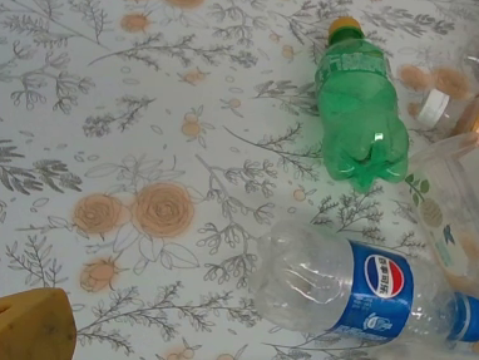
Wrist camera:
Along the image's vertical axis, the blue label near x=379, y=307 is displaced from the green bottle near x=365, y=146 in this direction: down.
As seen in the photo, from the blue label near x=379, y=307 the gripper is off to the left.
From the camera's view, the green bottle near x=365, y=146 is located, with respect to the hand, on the right.
